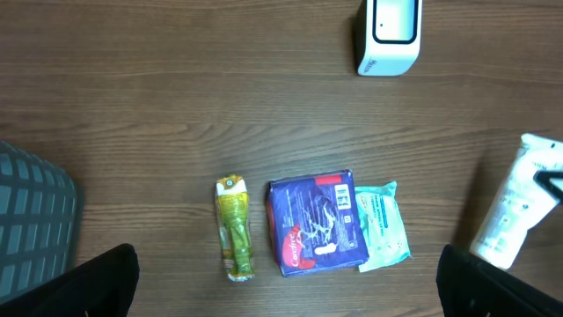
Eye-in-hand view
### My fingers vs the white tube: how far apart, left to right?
12.9 inches right.

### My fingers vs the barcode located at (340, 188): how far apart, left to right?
3.2 inches right.

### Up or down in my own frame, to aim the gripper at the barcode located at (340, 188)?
Down.

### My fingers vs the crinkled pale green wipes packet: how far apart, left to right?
5.8 inches right.

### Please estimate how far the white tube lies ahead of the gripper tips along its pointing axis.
Around 9.8 inches.

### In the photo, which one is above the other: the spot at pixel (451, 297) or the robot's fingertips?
The robot's fingertips.

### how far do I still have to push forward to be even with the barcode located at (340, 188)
Around 10.5 inches.

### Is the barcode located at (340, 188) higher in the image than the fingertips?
Yes.

